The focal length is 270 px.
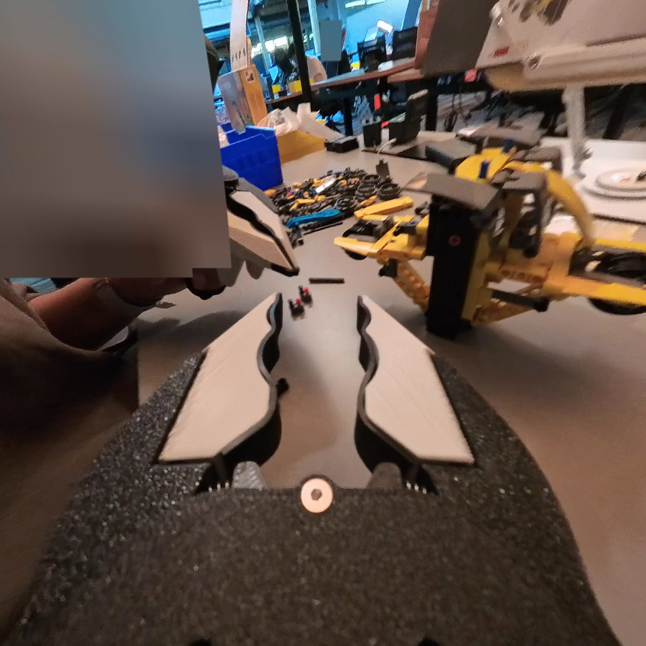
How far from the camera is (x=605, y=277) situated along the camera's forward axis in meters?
0.146

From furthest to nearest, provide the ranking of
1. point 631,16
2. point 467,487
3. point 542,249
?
point 631,16 → point 542,249 → point 467,487

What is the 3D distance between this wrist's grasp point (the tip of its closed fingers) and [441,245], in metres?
0.091

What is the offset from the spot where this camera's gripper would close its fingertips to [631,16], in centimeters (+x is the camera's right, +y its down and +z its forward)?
(25.2, -23.5, 6.8)

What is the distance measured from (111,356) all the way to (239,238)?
0.243m

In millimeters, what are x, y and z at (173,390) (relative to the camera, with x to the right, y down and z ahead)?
(-43, 20, 79)

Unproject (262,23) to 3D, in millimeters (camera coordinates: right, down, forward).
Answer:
(-1028, -5096, 4615)

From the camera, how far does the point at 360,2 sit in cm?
480.7

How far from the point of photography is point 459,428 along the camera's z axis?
0.069 meters

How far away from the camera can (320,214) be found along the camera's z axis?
0.437 metres

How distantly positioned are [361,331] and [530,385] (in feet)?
0.461

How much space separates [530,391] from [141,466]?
218 millimetres

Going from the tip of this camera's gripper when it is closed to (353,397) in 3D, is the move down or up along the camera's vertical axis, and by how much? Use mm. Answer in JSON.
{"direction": "down", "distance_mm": 71}

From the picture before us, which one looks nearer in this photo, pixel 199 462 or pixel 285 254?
pixel 199 462

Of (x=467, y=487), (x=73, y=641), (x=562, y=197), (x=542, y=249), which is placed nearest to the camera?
(x=73, y=641)

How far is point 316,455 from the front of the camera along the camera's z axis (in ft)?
0.590

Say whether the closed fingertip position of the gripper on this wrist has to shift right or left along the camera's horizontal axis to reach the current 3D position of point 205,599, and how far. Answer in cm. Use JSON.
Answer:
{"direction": "left", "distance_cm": 1.7}

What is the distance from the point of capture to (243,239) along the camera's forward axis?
182mm

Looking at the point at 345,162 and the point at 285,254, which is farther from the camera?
the point at 345,162

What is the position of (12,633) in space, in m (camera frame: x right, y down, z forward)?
(-0.157, 0.157, 0.137)

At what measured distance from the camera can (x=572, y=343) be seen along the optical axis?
0.201 metres

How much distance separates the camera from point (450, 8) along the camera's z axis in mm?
346

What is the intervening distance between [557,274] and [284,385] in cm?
19.3

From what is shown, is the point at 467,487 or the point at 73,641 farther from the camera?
the point at 467,487

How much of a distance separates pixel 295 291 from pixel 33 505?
0.857ft

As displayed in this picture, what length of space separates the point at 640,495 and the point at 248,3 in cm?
152.3

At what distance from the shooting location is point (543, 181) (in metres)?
0.133
